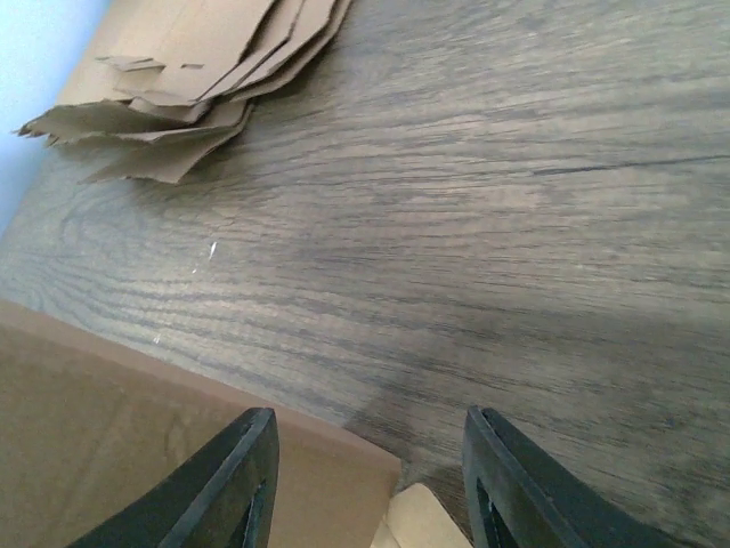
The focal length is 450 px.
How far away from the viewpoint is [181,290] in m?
0.27

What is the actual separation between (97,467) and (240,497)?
0.03m

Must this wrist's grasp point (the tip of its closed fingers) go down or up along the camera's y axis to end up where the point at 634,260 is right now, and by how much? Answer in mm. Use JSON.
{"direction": "up", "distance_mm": 38}

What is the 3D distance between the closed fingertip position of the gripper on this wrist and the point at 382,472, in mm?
55

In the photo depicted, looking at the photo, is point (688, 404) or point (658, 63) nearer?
point (688, 404)

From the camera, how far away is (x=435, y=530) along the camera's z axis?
135 mm

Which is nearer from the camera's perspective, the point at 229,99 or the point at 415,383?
the point at 415,383

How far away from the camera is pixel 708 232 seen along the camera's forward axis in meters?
0.12

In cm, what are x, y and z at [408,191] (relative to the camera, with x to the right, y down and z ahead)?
(2.0, -3.6, 19.6)

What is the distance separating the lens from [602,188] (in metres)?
0.15

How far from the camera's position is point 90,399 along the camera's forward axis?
0.260 ft

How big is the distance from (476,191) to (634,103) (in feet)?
0.20

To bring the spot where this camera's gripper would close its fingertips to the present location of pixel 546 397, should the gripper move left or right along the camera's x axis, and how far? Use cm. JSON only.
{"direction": "right", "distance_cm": 5.3}

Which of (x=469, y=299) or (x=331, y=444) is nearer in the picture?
(x=331, y=444)

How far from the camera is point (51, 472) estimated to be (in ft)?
0.25

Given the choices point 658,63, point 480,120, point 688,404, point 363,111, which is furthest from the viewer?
point 363,111

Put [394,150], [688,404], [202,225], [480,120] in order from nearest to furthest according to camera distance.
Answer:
[688,404] → [480,120] → [394,150] → [202,225]

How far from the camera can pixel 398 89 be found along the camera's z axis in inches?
8.91

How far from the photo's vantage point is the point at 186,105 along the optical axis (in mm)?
341

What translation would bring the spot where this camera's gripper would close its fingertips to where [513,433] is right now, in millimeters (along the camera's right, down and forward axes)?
(25, -6, -16)

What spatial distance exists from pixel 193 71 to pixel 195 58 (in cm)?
1.7

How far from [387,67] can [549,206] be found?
5.21 inches

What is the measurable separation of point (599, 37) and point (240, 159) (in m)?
0.21

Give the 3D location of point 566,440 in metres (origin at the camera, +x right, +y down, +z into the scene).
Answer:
(0.057, 0.047, 0.125)

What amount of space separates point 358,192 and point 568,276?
0.11 metres

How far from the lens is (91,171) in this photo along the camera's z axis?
47.0cm

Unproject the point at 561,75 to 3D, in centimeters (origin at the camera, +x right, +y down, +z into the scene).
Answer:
(7.8, -7.7, 17.2)
